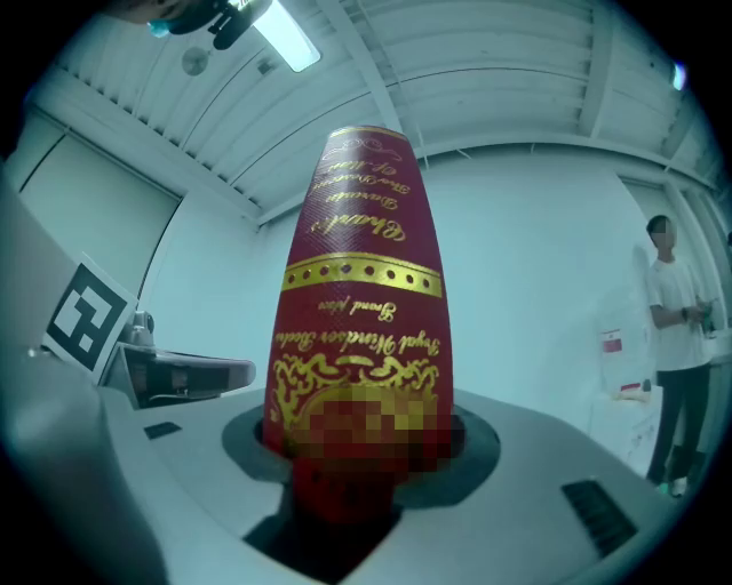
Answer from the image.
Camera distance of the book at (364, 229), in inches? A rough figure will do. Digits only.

3

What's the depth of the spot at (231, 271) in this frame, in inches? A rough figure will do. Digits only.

67

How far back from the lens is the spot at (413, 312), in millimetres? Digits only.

63

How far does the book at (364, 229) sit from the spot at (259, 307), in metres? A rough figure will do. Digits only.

1.88

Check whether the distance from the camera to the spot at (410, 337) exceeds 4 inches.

No.

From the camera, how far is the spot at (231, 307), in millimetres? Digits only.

1649

